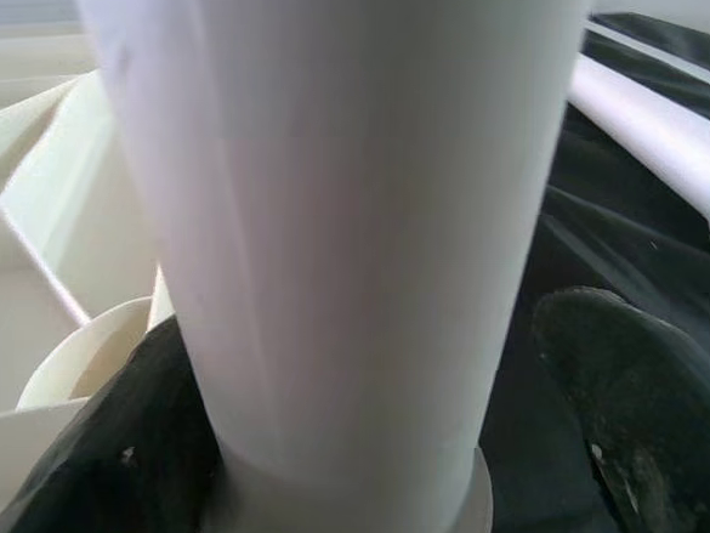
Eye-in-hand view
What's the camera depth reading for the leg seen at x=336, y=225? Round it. roughly 5 centimetres
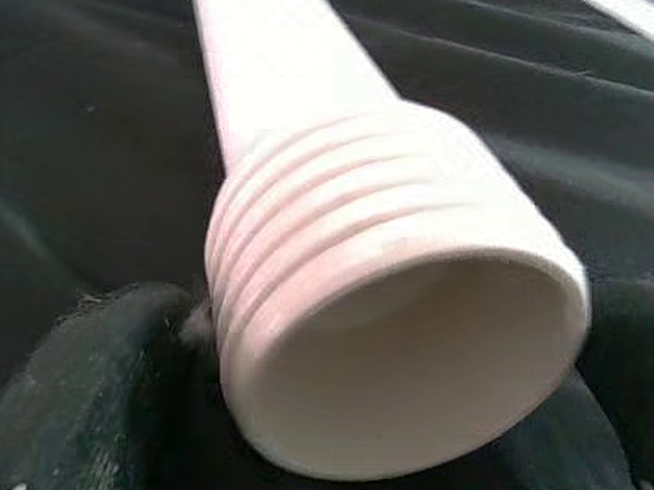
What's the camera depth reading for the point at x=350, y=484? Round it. roughly 9 centimetres
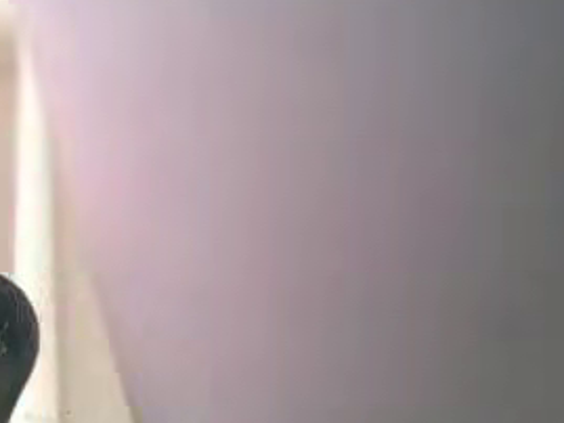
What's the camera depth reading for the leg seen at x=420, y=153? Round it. roughly 4 centimetres
